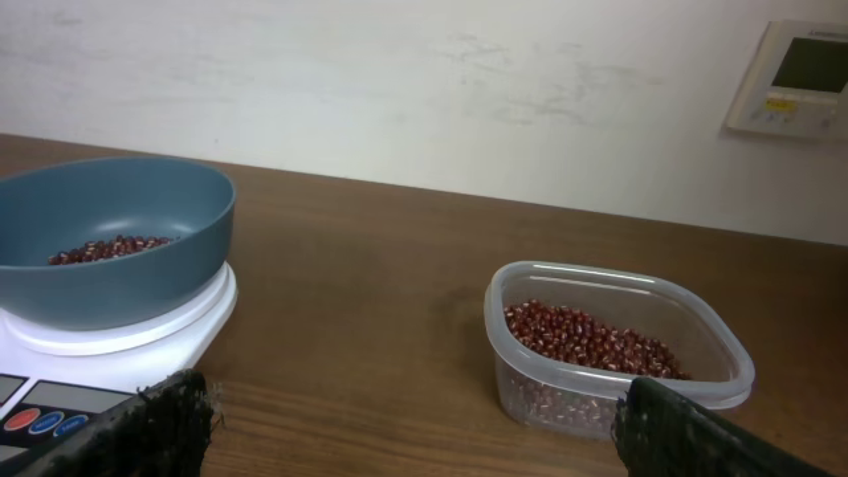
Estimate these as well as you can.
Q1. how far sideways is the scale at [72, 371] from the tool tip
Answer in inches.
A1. Left by 9 inches

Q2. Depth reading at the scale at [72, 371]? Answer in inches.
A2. About 10 inches

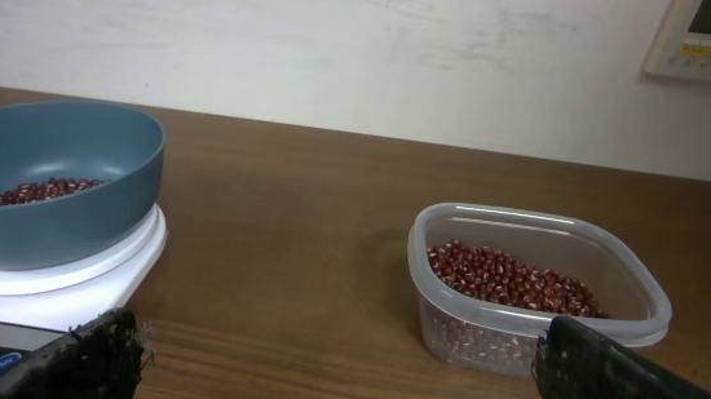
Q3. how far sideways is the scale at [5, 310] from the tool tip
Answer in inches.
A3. Left by 9 inches

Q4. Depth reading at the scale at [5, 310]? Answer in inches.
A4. About 10 inches

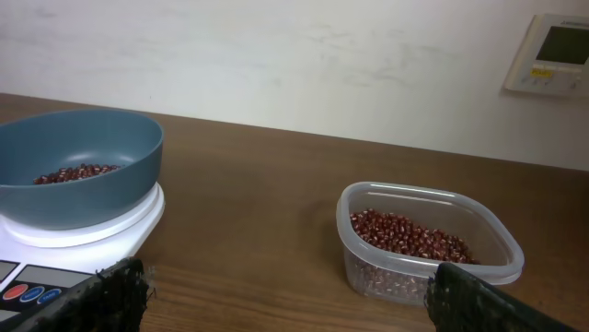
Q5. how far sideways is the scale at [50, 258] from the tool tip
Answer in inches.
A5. Left by 9 inches

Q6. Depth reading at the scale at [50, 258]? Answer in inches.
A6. About 10 inches

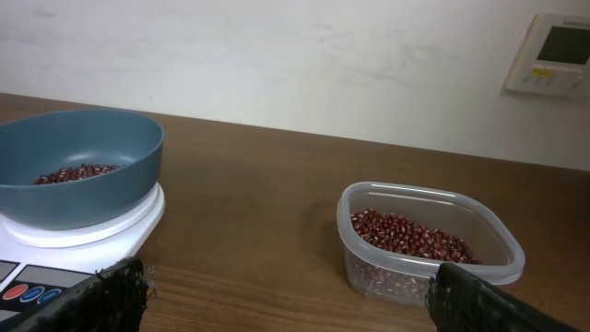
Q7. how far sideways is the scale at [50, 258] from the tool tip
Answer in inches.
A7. Left by 9 inches

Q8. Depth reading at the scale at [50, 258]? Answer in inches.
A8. About 10 inches

